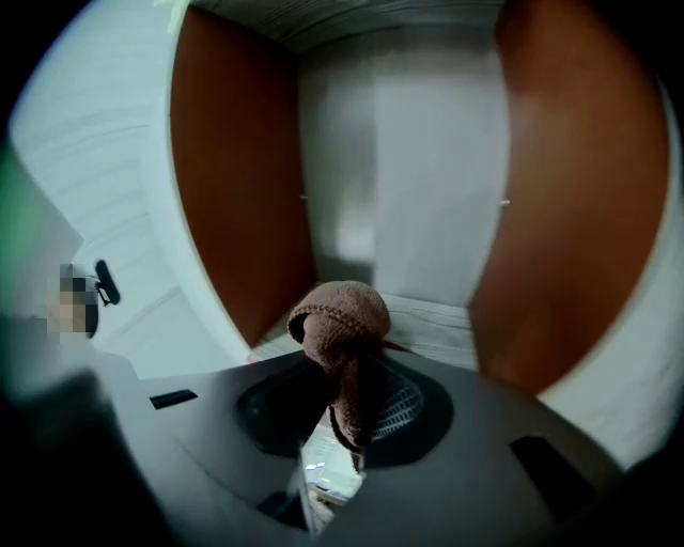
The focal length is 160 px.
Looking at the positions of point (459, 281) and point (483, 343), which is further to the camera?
point (459, 281)

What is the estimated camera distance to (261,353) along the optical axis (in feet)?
0.44

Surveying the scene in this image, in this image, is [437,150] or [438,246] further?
[438,246]

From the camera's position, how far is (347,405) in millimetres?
73

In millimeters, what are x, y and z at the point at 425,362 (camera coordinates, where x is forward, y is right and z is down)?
(70, 41, 47)

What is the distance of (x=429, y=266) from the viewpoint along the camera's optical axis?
163 millimetres

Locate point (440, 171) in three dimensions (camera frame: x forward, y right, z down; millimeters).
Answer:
(116, 84, -87)

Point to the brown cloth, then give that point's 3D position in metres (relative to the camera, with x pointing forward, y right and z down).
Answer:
(339, 313), at (0.088, -0.003, 0.024)

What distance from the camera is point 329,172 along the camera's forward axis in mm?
158

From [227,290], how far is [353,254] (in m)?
0.14

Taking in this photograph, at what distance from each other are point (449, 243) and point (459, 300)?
0.240 ft

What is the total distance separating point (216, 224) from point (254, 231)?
0.04 meters

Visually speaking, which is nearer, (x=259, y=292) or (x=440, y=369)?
(x=440, y=369)

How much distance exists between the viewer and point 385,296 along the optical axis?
19.9cm

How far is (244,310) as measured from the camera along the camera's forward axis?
130mm

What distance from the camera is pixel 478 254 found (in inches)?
5.27

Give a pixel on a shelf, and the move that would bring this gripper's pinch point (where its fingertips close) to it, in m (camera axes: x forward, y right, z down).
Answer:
(428,322), offset (0.049, 0.095, 0.002)

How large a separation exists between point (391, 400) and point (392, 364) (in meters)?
0.02

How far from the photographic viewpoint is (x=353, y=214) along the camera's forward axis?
0.562ft
